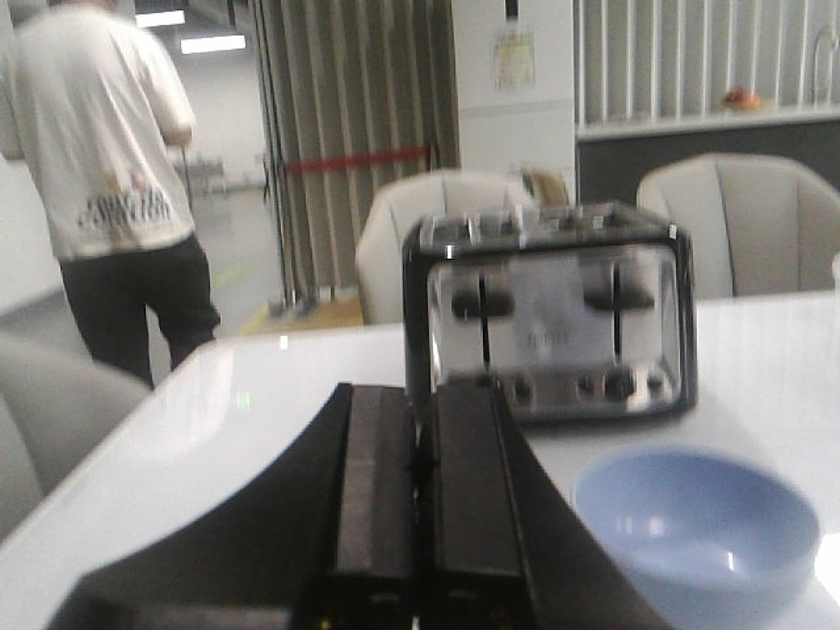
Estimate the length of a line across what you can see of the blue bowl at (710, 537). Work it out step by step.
Actual size: about 13.0 cm
Opposite edges: (628, 452), (783, 607)
Size in the image = sqrt((783 - 628)^2 + (607 - 452)^2) = 219 px
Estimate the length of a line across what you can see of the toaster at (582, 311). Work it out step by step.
Actual size: about 24.8 cm
Opposite edges: (405, 320), (692, 306)
Size in the image = sqrt((692 - 405)^2 + (320 - 306)^2) = 287 px
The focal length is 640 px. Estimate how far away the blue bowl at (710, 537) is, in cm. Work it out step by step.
Distance from the camera = focal length * actual size / size in the image = 640 * 13.0 / 219 = 38.0 cm
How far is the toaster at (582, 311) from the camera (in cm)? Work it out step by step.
Distance from the camera = focal length * actual size / size in the image = 640 * 24.8 / 287 = 55.3 cm
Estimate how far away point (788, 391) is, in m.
0.634
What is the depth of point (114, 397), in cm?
75.0
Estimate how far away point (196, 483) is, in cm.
55.6
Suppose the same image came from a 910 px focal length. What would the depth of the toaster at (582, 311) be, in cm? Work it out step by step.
Distance from the camera = focal length * actual size / size in the image = 910 * 24.8 / 287 = 78.6 cm
